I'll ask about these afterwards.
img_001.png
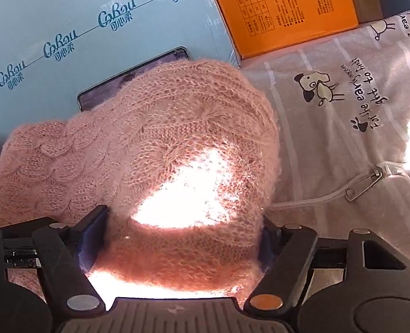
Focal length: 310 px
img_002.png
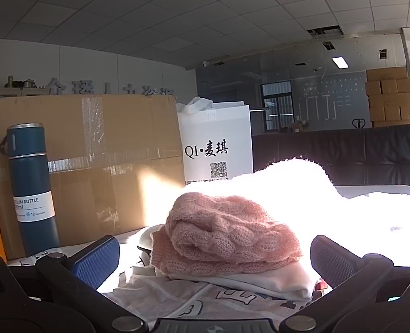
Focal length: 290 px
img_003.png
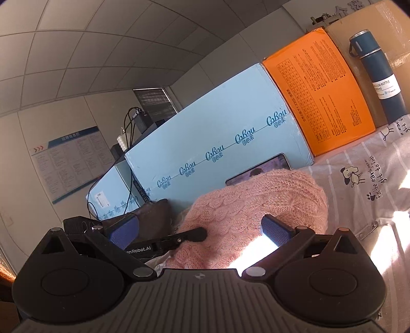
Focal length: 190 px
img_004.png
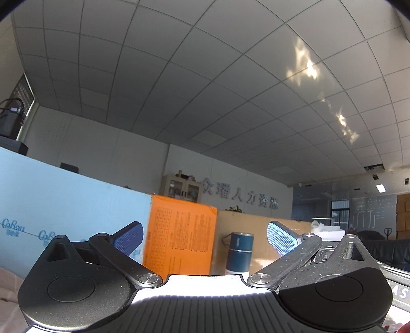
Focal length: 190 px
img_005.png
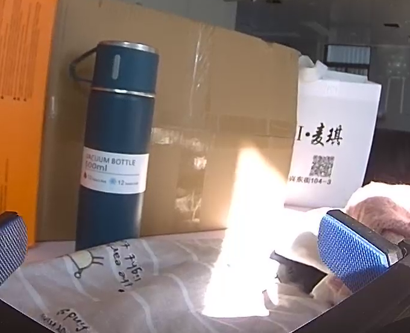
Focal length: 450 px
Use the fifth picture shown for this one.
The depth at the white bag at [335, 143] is 0.787 m.
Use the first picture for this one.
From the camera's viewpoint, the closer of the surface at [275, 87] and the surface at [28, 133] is the surface at [28, 133].
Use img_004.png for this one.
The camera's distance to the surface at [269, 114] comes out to 2.570 m.
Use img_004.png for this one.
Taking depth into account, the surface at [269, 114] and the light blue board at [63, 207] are 2.748 m apart.
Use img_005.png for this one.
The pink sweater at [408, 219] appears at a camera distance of 0.325 m.
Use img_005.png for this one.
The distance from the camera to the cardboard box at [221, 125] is 0.579 m.
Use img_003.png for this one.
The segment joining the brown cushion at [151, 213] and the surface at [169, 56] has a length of 3.270 m.
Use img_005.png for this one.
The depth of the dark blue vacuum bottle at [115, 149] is 0.403 m.
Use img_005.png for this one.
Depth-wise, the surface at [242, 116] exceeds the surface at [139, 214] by 0.168 m.
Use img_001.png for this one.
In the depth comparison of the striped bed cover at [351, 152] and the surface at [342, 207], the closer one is the surface at [342, 207].
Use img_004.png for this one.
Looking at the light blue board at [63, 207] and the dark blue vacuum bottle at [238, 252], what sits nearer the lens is the light blue board.
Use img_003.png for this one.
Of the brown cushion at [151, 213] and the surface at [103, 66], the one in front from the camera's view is the brown cushion at [151, 213].
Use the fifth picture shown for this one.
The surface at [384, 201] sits 0.356 m from the camera.
